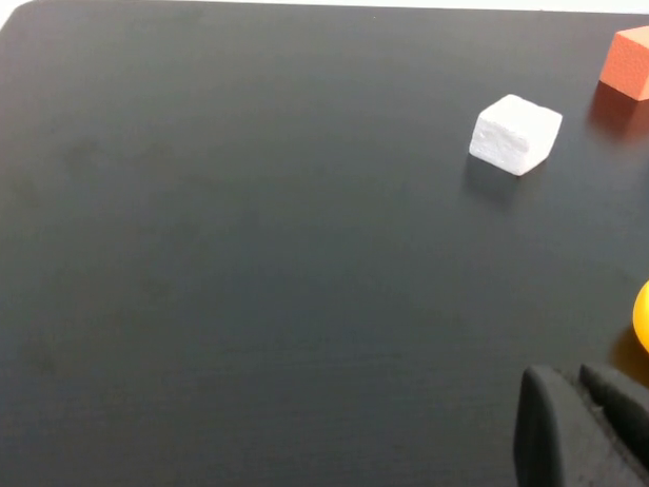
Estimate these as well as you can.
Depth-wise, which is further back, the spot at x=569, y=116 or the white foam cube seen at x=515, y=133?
spot at x=569, y=116
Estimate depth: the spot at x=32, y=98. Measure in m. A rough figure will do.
0.41
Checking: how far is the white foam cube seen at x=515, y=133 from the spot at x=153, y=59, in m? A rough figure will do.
0.26
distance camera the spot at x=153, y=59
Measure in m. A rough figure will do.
0.46
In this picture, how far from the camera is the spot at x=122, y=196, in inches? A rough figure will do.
13
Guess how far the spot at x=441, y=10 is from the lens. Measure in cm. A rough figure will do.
59
